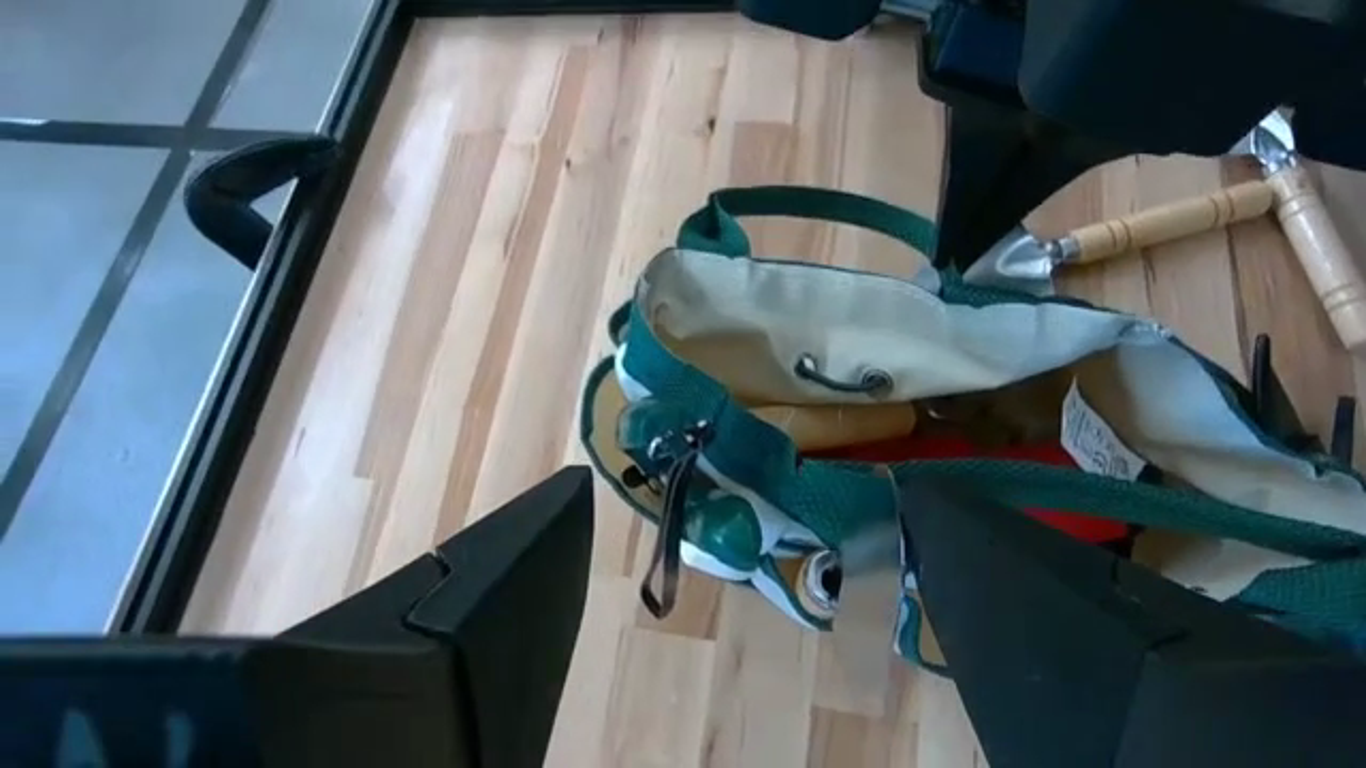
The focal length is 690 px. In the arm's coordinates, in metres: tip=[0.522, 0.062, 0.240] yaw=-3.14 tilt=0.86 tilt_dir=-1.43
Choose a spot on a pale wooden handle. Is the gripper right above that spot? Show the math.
Pale wooden handle: pixel (856, 427)
Going straight down, the gripper lands at: (792, 672)
Gap right in the picture ≈ 0.029 m
Gap up in the picture ≈ 0.068 m
Picture right, in the arm's axes = (cos(yaw), sin(yaw)) = (cos(-3.14), sin(-3.14)) = (-1.000, -0.002)
Picture up, in the arm's axes = (-sin(yaw), cos(yaw)) = (0.002, -1.000)
Move = gap right × picture right + gap up × picture up = 0.029 × (-1.000, -0.002) + 0.068 × (0.002, -1.000) = (-0.029, -0.068) m
Target = tip + move = (0.522, 0.062) + (-0.029, -0.068) = (0.493, -0.006) m
Length of the move = √((-0.029)² + (-0.068)²) = 0.074 m
Lined up (within 0.02 m)? 0.074 ≥ 0.02, so no
